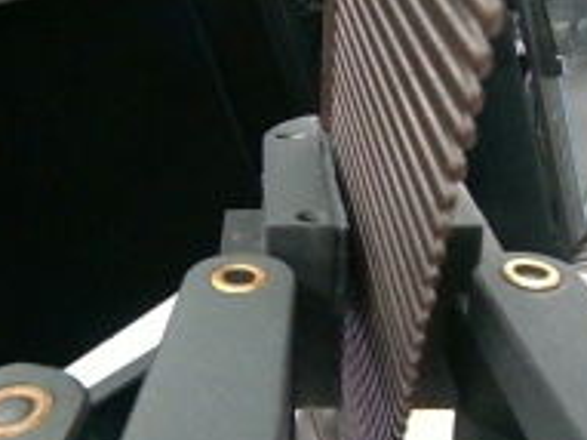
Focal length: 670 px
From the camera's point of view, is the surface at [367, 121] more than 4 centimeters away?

Yes.

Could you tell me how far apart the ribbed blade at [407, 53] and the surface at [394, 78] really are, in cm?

Somewhere around 0.6 centimeters.

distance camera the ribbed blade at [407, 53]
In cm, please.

6.9 centimeters, roughly.

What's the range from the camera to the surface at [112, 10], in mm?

Its depth is about 1251 millimeters.

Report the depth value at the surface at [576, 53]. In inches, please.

65.7 inches from the camera.

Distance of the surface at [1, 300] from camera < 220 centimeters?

Yes.

